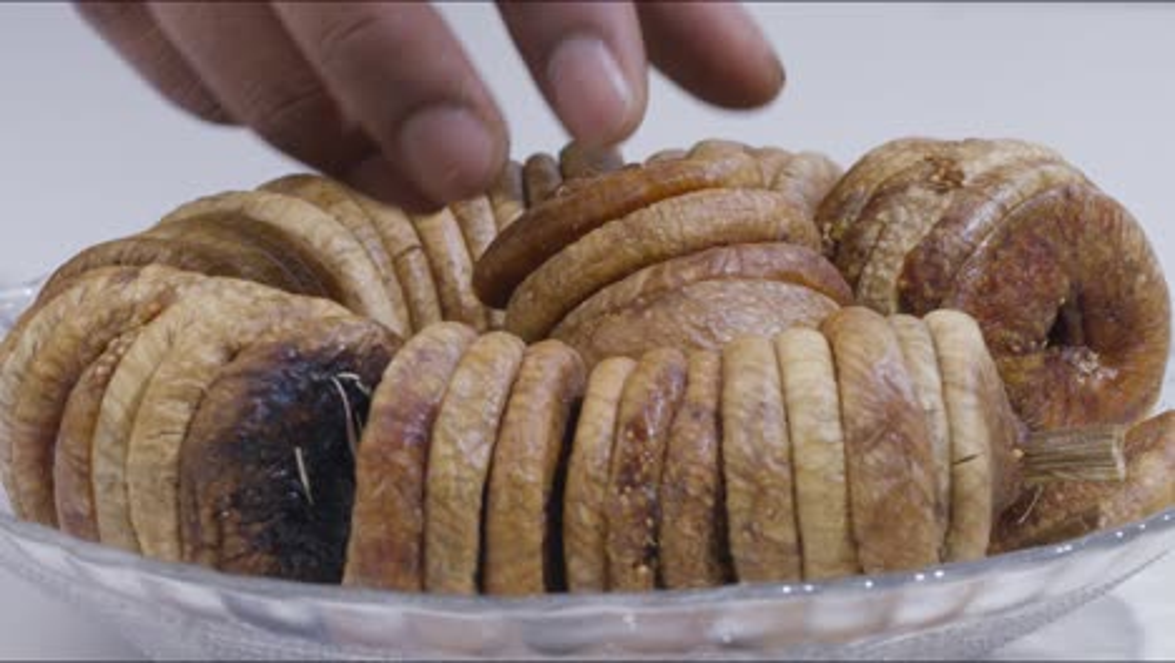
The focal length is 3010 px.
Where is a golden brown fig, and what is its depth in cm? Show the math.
Position in the image: (651, 247)
Opposite edges: (508, 305), (787, 199)
Apparent span = sqrt((787 - 508)^2 + (305 - 199)^2) = 298 px
Real span: about 4.3 cm
Distance = focal length * real span / apparent span = 3010 * 4.3 / 298 = 43.4 cm
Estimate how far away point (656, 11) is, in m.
0.351
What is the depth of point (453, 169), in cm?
33.0
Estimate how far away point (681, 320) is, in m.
0.419
